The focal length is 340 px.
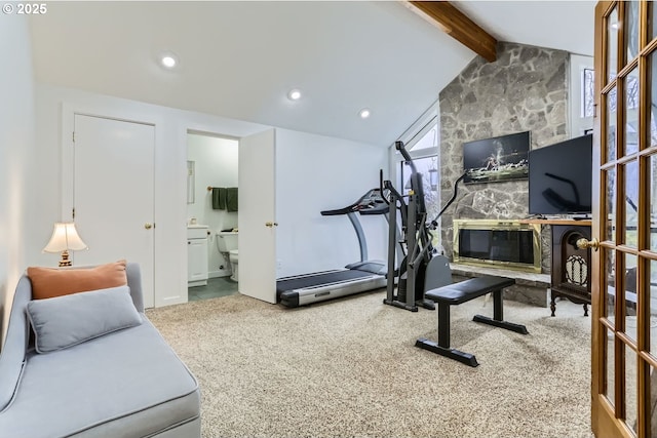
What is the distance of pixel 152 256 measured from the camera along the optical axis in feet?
12.3

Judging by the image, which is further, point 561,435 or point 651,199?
point 561,435

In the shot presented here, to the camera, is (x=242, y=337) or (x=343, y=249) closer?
(x=242, y=337)

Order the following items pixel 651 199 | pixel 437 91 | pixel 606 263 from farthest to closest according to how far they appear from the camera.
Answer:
pixel 437 91
pixel 606 263
pixel 651 199

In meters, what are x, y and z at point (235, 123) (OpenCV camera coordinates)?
(-1.20, -1.23, 4.38)

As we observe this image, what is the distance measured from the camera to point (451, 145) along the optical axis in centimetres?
503

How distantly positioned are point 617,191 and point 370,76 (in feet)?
11.9

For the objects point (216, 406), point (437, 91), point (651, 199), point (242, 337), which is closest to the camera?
point (651, 199)

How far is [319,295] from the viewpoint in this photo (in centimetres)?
390

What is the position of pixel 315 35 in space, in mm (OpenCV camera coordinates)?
(-136, -1950, 3609)

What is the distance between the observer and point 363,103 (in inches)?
191

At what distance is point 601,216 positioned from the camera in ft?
4.69

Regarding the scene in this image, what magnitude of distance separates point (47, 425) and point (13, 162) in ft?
6.07

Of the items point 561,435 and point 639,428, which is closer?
point 639,428

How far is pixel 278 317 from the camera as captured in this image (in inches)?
135

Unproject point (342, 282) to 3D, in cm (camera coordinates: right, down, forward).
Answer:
(17, 79, 422)

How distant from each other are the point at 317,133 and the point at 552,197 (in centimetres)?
312

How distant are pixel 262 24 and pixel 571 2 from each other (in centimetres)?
276

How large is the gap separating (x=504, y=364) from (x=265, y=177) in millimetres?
2987

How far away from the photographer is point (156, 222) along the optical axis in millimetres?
3789

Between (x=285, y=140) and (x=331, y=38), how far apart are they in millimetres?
1514

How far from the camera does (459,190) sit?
4.95m

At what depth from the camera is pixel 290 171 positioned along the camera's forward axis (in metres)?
4.78
